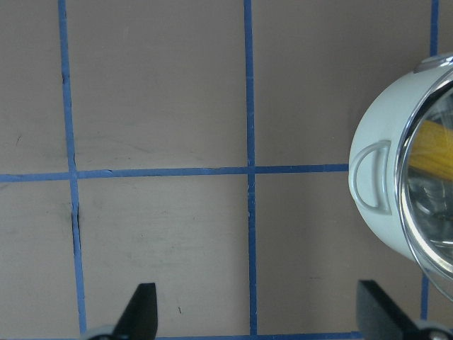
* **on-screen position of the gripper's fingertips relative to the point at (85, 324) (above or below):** above
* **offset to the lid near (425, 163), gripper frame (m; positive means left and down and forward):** (-0.200, -0.046, 0.196)
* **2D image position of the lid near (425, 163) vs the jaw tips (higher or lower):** higher
